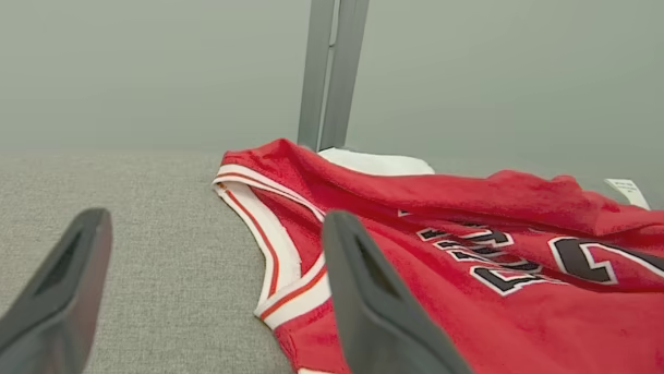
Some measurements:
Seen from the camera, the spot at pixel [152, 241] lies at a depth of 13 inches.
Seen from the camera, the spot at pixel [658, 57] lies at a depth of 35 inches.
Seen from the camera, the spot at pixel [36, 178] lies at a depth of 16 inches.
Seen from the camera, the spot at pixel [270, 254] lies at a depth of 13 inches.
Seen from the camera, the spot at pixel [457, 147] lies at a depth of 35 inches.
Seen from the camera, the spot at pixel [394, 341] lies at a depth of 3 inches.
